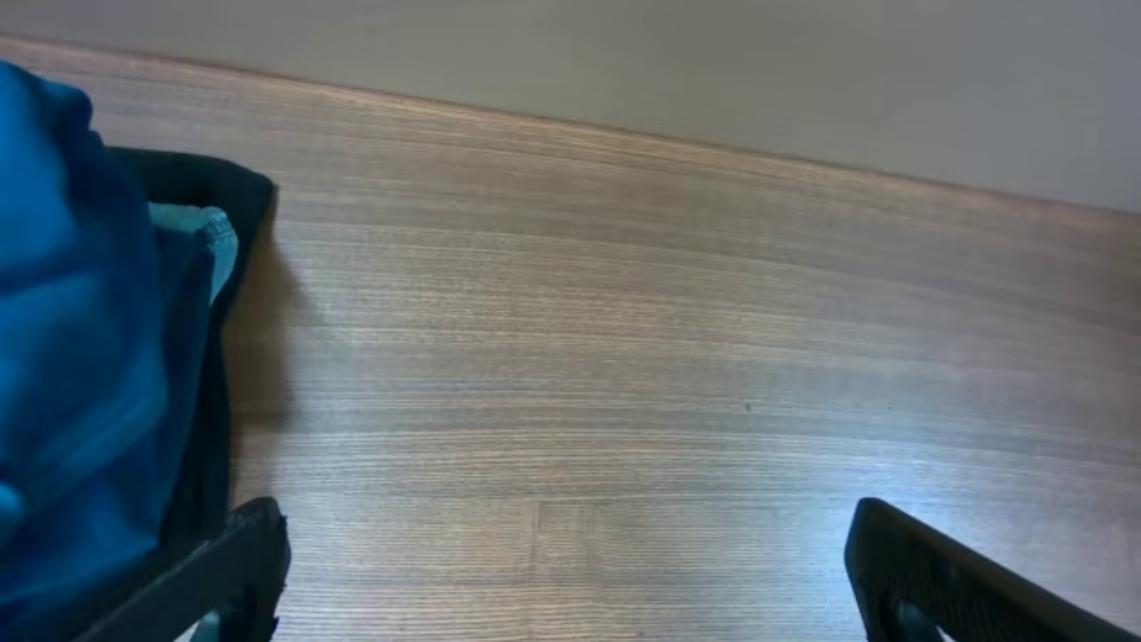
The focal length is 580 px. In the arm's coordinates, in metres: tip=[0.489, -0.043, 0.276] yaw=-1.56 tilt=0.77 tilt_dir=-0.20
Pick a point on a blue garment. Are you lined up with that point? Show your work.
Blue garment: at (104, 279)
Where the gripper would land if it went straight down: (477, 503)
Offset right in the image ≈ -0.171 m
Offset up in the image ≈ 0.091 m
Image right, in the arm's axes = (cos(yaw), sin(yaw)) = (cos(-1.56), sin(-1.56)) = (0.011, -1.000)
Image up, in the arm's axes = (-sin(yaw), cos(yaw)) = (1.000, 0.011)
Move = offset right * image right + offset up * image up = -0.171 * (0.011, -1.000) + 0.091 * (1.000, 0.011) = (0.089, 0.172) m
Target = tip + move = (0.489, -0.043) + (0.089, 0.172) = (0.578, 0.129) m
Distance to move = sqrt(0.089^2 + 0.172^2) = 0.194 m
Lined up (within 0.02 m)? 0.194 >= 0.02, so no
